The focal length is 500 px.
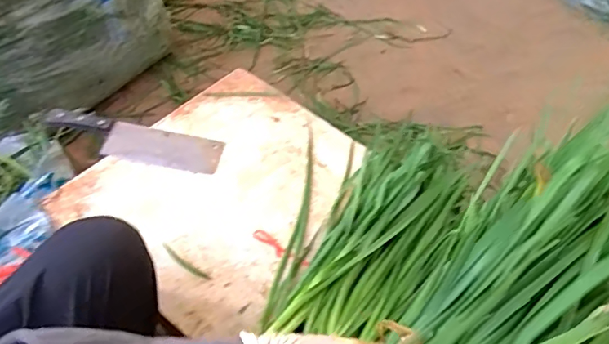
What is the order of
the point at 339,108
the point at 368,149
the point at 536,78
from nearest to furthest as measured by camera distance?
the point at 368,149 → the point at 339,108 → the point at 536,78

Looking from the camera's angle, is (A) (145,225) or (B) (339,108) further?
(B) (339,108)

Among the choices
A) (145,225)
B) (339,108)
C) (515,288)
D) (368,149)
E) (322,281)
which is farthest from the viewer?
(339,108)

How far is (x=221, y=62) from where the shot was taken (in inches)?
54.38

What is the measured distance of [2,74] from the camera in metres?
0.941

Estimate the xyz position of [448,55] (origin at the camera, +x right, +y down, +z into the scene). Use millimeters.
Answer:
(434, -351, 1494)

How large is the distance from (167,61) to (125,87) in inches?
5.82

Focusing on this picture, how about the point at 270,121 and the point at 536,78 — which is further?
the point at 536,78

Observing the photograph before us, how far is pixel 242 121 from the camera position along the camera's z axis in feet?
2.701

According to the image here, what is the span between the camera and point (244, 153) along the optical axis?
78.1 cm

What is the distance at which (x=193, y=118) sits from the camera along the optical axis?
0.812 metres

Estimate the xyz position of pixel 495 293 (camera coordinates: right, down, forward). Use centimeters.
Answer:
(14.0, 8.9, 36.4)

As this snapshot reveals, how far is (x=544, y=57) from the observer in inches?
59.75

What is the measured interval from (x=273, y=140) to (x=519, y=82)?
0.950 m

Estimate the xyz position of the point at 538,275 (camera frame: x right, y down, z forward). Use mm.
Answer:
(172, 76, 363)

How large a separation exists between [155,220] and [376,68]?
90.8 centimetres

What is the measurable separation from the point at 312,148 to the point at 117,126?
0.305 meters

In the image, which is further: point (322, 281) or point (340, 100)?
point (340, 100)

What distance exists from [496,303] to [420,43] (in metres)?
1.263

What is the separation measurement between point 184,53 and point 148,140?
661mm

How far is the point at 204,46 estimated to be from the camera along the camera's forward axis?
1.393 meters

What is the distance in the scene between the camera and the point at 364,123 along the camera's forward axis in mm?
1276

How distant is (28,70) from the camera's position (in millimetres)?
973
